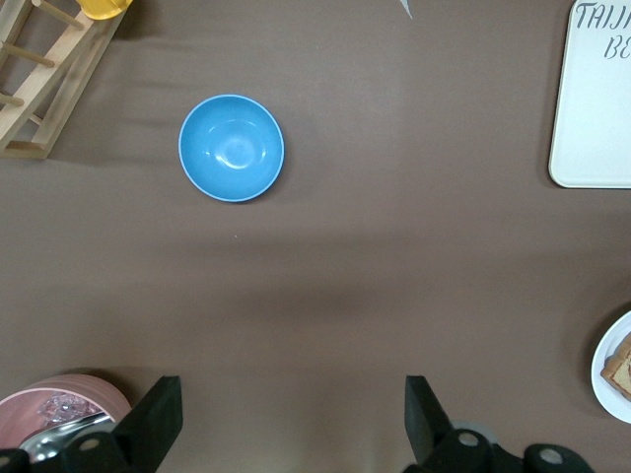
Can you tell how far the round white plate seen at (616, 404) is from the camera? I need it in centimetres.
About 61.0 centimetres.
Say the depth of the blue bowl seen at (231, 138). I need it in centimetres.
About 52.2 centimetres.
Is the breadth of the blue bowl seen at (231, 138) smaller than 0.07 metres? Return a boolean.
false
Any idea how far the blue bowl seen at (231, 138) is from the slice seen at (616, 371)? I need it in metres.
They're about 0.684 metres apart.
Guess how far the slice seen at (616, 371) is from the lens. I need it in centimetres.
Its depth is about 59.2 centimetres.
